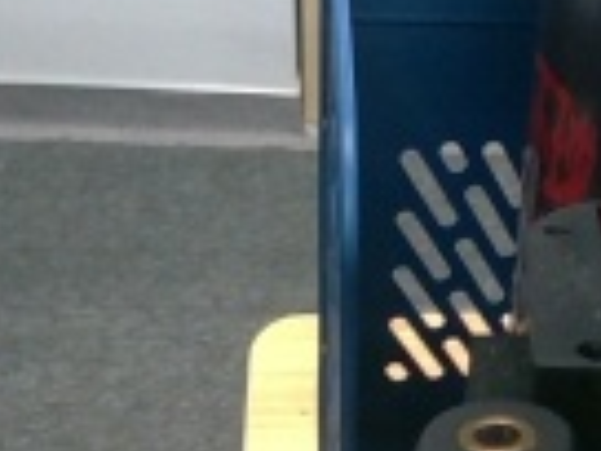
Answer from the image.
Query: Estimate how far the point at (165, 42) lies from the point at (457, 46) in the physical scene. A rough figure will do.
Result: Roughly 147cm.
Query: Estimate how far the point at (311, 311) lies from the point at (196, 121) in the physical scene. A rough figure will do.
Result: Roughly 47cm.
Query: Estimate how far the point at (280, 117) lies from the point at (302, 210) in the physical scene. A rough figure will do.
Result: Roughly 21cm.
